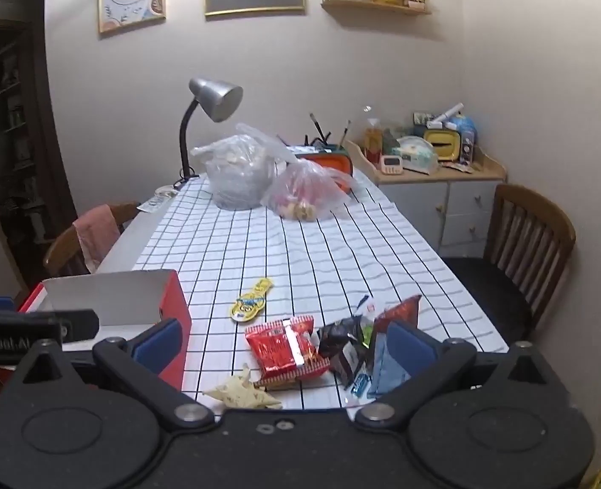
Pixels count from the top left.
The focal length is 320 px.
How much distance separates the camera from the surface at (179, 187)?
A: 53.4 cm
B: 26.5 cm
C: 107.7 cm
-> C: 107.7 cm
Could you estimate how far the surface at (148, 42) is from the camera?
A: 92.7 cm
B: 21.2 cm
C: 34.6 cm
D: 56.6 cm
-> A: 92.7 cm
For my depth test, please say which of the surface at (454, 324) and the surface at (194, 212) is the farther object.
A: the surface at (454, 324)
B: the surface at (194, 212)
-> B: the surface at (194, 212)
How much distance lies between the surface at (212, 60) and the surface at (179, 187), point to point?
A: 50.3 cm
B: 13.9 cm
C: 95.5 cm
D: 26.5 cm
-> A: 50.3 cm
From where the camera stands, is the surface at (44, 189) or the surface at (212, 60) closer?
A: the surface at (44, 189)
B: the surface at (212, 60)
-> B: the surface at (212, 60)
